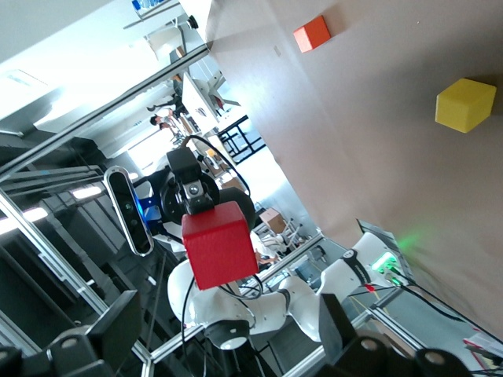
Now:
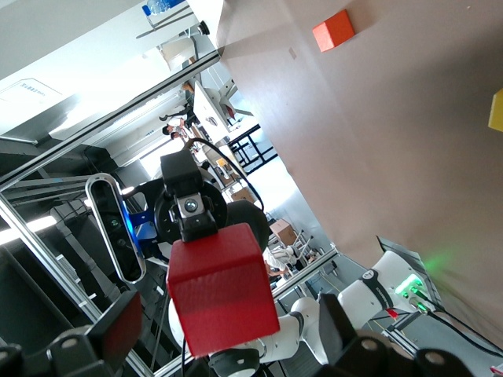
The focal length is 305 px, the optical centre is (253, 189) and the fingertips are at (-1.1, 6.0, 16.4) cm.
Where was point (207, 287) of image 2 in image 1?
[208, 241]
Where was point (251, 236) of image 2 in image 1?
[238, 209]
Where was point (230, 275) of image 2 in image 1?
[224, 234]
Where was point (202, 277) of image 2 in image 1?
[205, 235]
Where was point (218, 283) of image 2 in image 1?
[216, 239]
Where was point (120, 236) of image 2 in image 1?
[133, 217]
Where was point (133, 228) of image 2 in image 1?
[142, 211]
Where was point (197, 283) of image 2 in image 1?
[202, 239]
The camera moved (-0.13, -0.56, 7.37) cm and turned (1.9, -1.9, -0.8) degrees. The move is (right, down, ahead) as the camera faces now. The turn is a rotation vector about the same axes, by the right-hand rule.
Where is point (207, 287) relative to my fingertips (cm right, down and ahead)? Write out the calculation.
In image 1: (208, 241)
Lens distortion: small
Corrected for the turn = (208, 241) rotated by (-1.9, 1.9, 0.8) degrees = (217, 251)
Shift in y = 251 - 287 = -36 px
Pixels from centre = 251 - 189 = 62 px
Depth = (focal length · move down - pixels from centre · move ahead) / shift = (305 · (-0.56) - 62 · 7.37) / (-36) = (-170.8 - 456.94) / (-36) = -627.74 / (-36) = 17.4 cm
Right of the camera = (x - centre x) · depth / focal length = (207 - 253) · 17.4 / 305 = -2.6 cm
Down from the camera = (y - centre y) · depth / focal length = (287 - 189) · 17.4 / 305 = 5.6 cm
From the fingertips = (right, down, depth) - fingertips = (-2.6, 5.6, 17.4) - (-1.1, 6.0, 16.4) = (-1.5, -0.4, 1.0) cm
Would closing now pinch that exact spot? maybe
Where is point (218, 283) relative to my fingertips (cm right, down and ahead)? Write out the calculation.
In image 1: (216, 239)
Lens distortion: small
Corrected for the turn = (216, 239) rotated by (-1.9, 1.9, 0.8) degrees = (225, 249)
Shift in y = 249 - 283 = -34 px
Pixels from centre = 249 - 189 = 60 px
Depth = (focal length · move down - pixels from centre · move ahead) / shift = (305 · (-0.56) - 60 · 7.37) / (-34) = (-170.8 - 442.2) / (-34) = -613 / (-34) = 18.0 cm
Right of the camera = (x - centre x) · depth / focal length = (218 - 253) · 18.0 / 305 = -2.1 cm
Down from the camera = (y - centre y) · depth / focal length = (283 - 189) · 18.0 / 305 = 5.5 cm
From the fingertips = (right, down, depth) - fingertips = (-2.1, 5.5, 18.0) - (-1.1, 6.0, 16.4) = (-1.0, -0.5, 1.6) cm
Would closing now pinch that exact spot? no
